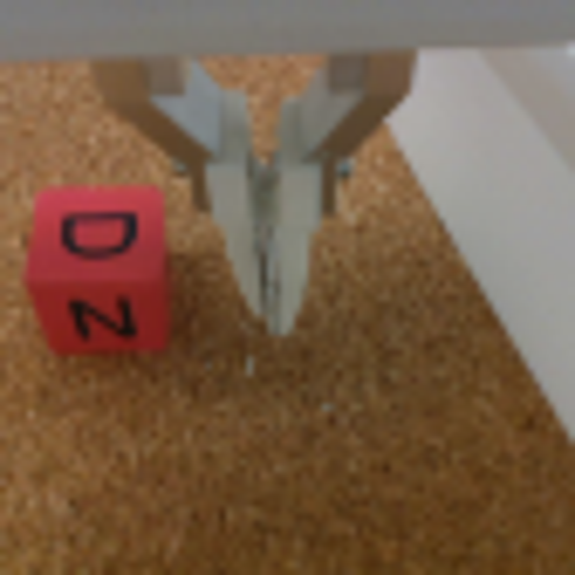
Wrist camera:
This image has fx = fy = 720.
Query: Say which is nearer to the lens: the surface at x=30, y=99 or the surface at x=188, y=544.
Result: the surface at x=188, y=544
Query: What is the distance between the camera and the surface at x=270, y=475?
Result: about 8 inches
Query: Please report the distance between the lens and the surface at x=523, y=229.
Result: about 8 inches
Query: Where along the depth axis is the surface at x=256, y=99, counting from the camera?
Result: about 12 inches
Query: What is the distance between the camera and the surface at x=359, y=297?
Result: about 9 inches
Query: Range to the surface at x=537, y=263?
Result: about 8 inches
